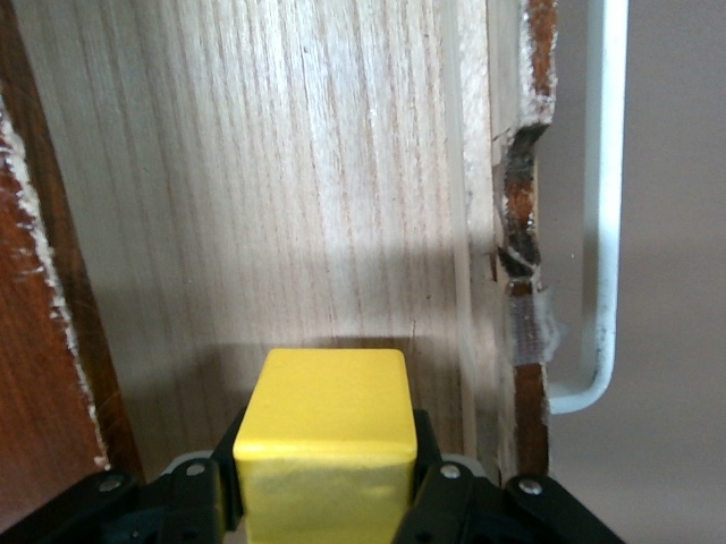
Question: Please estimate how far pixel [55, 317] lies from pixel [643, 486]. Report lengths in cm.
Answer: roughly 40.4 cm

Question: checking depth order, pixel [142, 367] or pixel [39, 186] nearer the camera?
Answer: That would be pixel [39, 186].

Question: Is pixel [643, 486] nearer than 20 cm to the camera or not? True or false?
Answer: false

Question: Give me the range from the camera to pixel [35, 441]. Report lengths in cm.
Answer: Somewhere near 12.1 cm.

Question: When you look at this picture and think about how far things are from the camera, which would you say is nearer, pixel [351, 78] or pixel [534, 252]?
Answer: Pixel [534, 252] is nearer the lens.

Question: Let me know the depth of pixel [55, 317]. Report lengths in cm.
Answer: The camera is 10.9 cm from pixel [55, 317].

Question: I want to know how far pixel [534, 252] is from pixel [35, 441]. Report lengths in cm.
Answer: My estimate is 14.9 cm.

